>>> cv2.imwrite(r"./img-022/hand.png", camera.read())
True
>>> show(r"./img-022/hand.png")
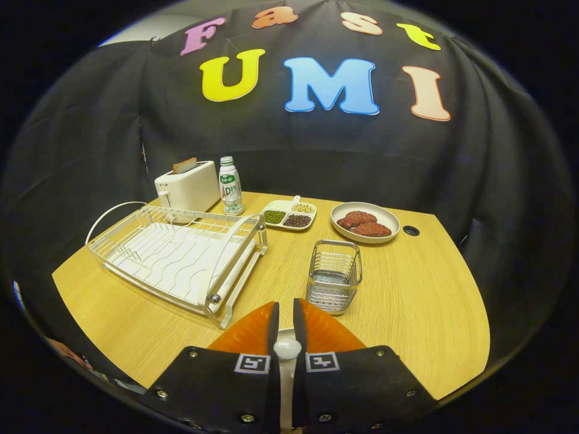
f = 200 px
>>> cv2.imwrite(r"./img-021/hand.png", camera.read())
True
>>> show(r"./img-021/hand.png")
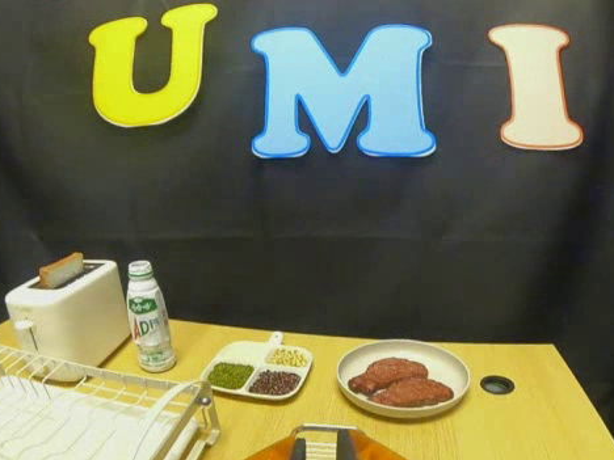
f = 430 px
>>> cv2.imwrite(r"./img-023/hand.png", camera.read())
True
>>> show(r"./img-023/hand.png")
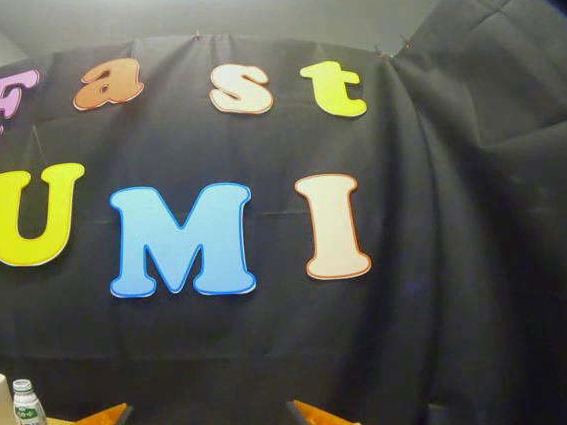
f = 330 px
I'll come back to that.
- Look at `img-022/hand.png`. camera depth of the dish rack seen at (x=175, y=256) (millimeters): 403
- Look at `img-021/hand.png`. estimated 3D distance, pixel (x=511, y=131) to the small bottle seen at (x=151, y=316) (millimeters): 733
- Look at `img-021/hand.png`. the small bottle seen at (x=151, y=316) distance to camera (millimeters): 622
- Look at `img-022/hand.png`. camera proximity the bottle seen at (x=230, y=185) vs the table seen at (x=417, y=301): table
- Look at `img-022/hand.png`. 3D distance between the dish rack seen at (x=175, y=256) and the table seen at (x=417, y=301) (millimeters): 528
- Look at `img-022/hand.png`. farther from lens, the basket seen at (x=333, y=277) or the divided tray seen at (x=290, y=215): divided tray
